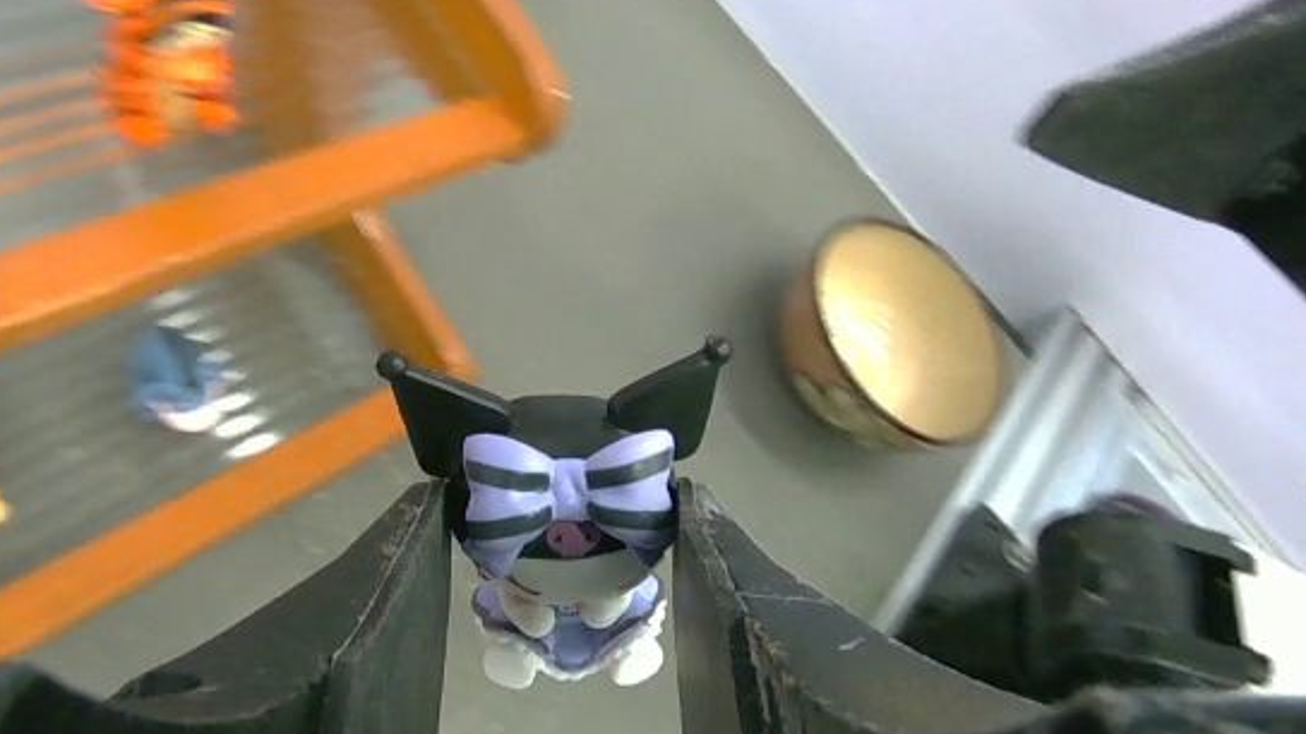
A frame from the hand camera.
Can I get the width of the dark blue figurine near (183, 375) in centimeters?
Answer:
Roughly 3.4cm.
